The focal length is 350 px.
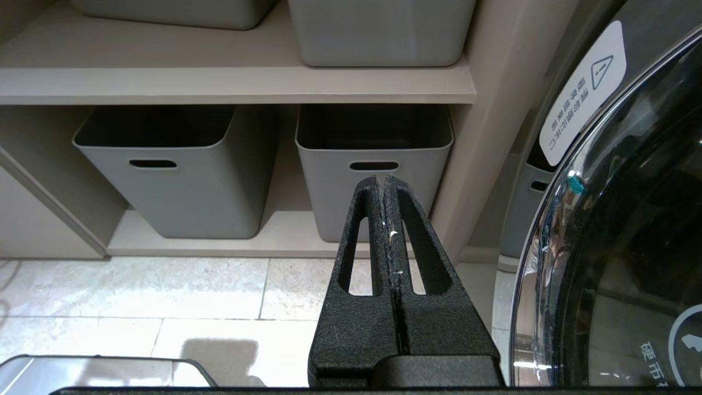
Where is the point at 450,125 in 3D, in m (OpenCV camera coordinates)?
(0.162, -0.120, 0.581)

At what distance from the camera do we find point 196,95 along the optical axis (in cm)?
48.3

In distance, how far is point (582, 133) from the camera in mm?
220

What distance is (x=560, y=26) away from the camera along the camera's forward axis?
1.104ft

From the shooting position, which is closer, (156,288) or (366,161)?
(366,161)

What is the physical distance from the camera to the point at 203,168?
0.612 m

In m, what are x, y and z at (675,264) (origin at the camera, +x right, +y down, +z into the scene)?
(0.164, 0.033, 0.178)

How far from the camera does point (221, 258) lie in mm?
835

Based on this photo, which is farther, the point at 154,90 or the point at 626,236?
the point at 154,90

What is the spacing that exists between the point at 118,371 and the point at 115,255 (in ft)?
1.528

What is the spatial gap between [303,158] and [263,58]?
6.39 inches

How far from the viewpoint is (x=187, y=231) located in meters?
0.788

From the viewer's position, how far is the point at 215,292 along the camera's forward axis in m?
0.781

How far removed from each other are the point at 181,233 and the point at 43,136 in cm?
30.4

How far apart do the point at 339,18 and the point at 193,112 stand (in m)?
0.553

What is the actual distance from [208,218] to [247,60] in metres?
0.356

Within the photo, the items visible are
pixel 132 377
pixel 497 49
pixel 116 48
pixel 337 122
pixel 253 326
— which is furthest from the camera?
pixel 337 122

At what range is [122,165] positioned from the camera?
60.7 centimetres

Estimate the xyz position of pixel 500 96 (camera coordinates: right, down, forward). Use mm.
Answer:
(171, -117, 406)

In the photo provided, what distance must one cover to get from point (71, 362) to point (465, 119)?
62.6 centimetres

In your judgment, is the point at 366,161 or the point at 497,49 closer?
the point at 497,49

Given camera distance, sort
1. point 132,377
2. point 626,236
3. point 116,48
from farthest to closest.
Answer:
point 116,48
point 132,377
point 626,236

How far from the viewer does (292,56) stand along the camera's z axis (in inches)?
21.03
